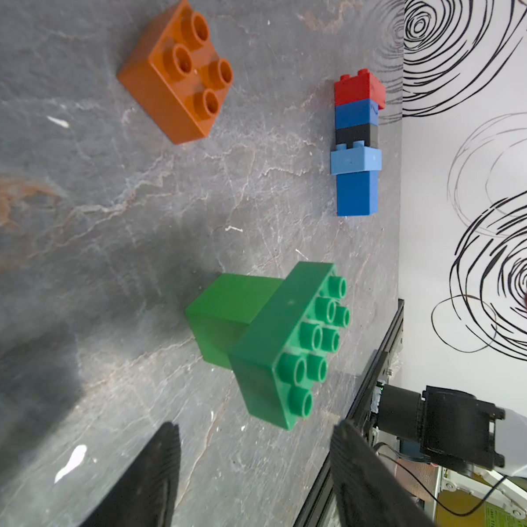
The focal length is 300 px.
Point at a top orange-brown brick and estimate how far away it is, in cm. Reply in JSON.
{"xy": [176, 75], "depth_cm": 10.1}
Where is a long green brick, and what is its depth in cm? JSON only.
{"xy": [267, 324], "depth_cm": 11.2}
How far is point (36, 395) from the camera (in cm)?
9.0
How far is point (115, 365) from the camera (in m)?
0.111
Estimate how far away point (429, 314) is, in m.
0.663
